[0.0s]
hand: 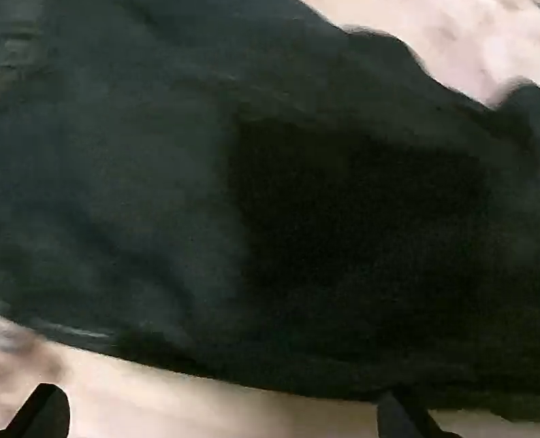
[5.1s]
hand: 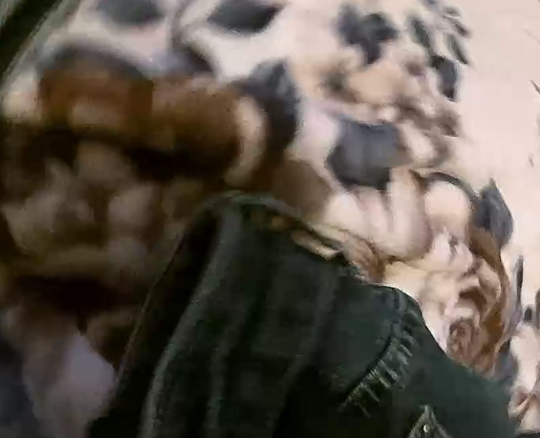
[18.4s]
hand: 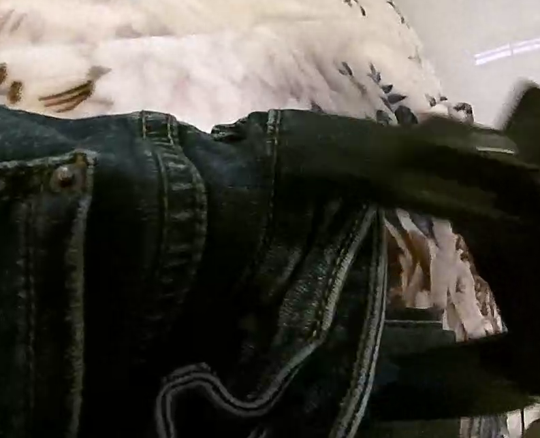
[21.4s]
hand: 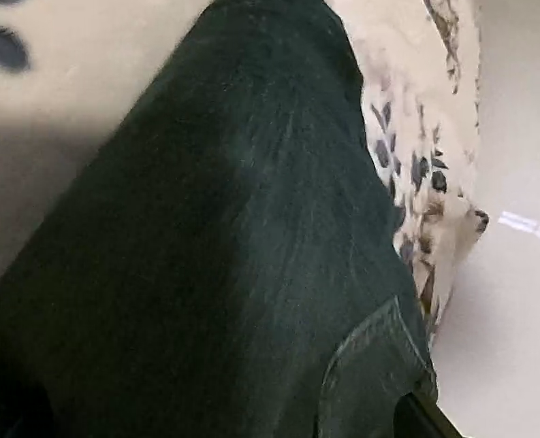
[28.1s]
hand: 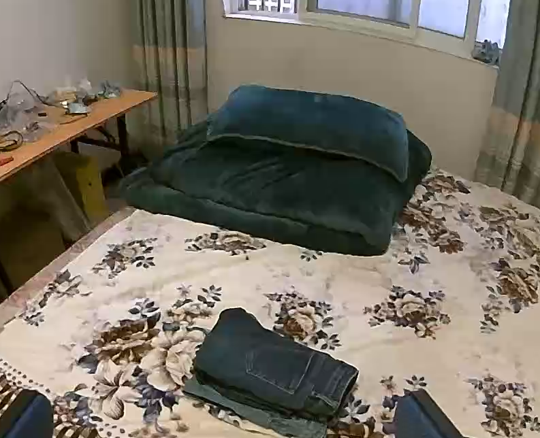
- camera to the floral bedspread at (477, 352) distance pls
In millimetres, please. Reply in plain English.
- The depth of the floral bedspread at (477, 352) is 934mm.
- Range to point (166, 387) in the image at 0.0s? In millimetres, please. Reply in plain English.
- Point (166, 387) in the image at 0.0s sits 138mm from the camera.
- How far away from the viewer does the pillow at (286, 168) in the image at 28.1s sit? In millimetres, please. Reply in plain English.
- The image puts the pillow at (286, 168) in the image at 28.1s at a depth of 1302mm.
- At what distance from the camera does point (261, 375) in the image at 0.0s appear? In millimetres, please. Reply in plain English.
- Measured from the camera, point (261, 375) in the image at 0.0s is 143mm away.
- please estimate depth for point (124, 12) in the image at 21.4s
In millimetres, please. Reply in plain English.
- The z-distance from the camera to point (124, 12) in the image at 21.4s is 126mm.
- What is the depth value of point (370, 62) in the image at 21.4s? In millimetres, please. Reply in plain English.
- Point (370, 62) in the image at 21.4s lies at roughly 298mm from the camera.
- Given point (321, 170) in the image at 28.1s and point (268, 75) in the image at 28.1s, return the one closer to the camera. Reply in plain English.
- Of the two, point (321, 170) in the image at 28.1s and point (268, 75) in the image at 28.1s, the one nearest the camera is point (321, 170) in the image at 28.1s.
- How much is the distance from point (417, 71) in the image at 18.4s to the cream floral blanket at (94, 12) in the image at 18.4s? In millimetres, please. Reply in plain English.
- Between point (417, 71) in the image at 18.4s and the cream floral blanket at (94, 12) in the image at 18.4s, the distance is 480mm.
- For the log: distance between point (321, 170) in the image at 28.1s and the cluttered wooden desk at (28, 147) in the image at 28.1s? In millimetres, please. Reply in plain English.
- In the real scene, point (321, 170) in the image at 28.1s and the cluttered wooden desk at (28, 147) in the image at 28.1s are separated by 1042mm, point to point.
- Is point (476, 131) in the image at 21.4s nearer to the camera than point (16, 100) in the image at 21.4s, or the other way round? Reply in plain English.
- Out of point (16, 100) in the image at 21.4s and point (476, 131) in the image at 21.4s, closest to the camera is point (16, 100) in the image at 21.4s.
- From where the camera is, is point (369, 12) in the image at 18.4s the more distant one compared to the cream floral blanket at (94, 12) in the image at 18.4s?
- yes
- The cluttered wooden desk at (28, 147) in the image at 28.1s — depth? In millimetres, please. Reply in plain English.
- The distance between the lens and the cluttered wooden desk at (28, 147) in the image at 28.1s is 1317mm.
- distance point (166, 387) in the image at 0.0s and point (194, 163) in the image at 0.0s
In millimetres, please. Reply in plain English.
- The distance from point (166, 387) in the image at 0.0s to point (194, 163) in the image at 0.0s is 84mm.
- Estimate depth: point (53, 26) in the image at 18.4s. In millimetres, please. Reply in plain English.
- Relative to the camera, point (53, 26) in the image at 18.4s sits at a depth of 179mm.
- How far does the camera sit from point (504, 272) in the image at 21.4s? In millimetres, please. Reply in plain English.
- The range from the camera to point (504, 272) in the image at 21.4s is 571mm.
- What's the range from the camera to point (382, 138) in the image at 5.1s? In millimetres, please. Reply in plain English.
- Point (382, 138) in the image at 5.1s is at a depth of 177mm.
